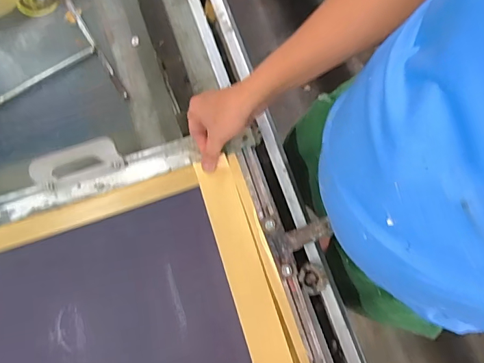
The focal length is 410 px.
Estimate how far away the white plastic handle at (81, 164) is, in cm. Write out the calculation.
Edge pixels: (30, 178), (117, 150)
Actual size ≈ 12.7 cm
Size in pixels = √((117 − 30)² + (178 − 150)²) = 91 px
Depth = focal length × actual size / size in pixels = 410 × 12.7 / 91 = 57.2 cm
